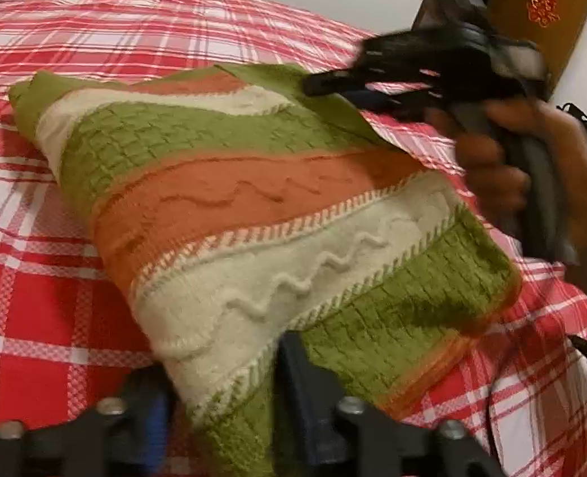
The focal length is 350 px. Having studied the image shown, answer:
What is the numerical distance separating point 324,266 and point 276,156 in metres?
0.059

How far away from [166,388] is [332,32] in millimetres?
1003

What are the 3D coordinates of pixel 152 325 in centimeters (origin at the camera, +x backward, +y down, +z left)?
(-8.8, 2.4, 3.9)

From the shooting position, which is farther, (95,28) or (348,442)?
(95,28)

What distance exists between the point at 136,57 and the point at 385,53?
0.952 ft

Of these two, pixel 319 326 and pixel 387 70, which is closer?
pixel 319 326

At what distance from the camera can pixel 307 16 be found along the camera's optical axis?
3.258ft

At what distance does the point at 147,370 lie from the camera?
0.293 feet

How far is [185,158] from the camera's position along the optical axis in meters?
0.122

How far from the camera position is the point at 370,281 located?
0.146 m

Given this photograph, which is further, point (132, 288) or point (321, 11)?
point (321, 11)

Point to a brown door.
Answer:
(537, 9)

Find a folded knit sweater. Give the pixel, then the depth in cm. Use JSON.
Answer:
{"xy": [267, 219], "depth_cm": 12.5}

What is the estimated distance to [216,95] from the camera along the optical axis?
0.671 ft

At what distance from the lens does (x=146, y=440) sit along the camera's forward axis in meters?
0.064

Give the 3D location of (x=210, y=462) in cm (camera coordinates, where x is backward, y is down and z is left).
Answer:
(-8.1, 6.4, 2.1)

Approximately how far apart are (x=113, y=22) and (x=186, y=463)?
557 millimetres

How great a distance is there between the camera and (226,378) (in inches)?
3.32

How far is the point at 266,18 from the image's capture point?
698mm
